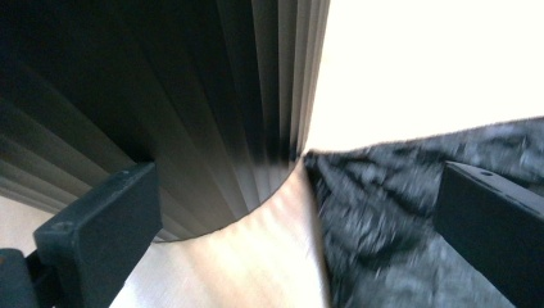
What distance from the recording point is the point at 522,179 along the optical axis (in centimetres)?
17.0

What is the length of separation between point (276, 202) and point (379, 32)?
19.2 cm

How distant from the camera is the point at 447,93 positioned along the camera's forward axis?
0.700 feet

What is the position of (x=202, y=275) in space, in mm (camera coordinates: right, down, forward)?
(-39, 68, 156)

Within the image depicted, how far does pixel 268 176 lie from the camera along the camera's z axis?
157mm

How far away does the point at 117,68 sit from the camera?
0.069 meters

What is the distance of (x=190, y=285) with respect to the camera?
0.504 feet

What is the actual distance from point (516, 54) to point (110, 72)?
29.8cm

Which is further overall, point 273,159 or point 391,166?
point 391,166

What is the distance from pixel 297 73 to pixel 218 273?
115 millimetres

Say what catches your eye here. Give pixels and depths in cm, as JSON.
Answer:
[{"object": "ribbed wall", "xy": [194, 96], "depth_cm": 8.7}, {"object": "bag", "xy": [386, 218], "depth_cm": 16.4}]

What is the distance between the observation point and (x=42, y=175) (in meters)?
0.092

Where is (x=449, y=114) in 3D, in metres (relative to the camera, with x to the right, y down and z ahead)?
(0.130, -0.028, 0.202)

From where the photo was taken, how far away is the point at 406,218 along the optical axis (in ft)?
0.531

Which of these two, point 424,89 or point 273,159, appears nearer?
point 273,159

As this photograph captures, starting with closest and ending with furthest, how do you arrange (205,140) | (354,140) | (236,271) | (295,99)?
(205,140)
(295,99)
(236,271)
(354,140)

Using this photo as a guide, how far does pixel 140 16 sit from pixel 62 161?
5.6cm

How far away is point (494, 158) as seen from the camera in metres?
0.180
